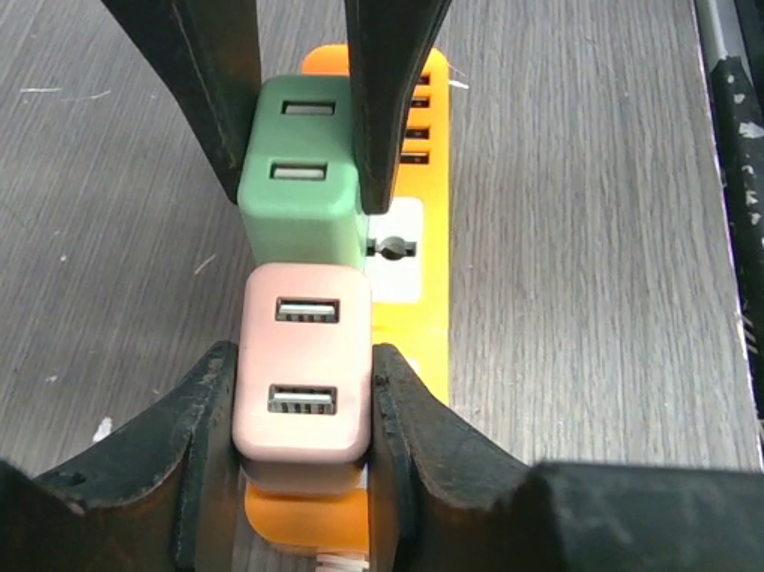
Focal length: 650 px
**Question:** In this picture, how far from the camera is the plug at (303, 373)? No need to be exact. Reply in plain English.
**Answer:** Approximately 12 cm.

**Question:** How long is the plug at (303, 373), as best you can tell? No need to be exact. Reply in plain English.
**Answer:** Around 5 cm long.

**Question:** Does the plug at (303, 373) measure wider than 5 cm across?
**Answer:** no

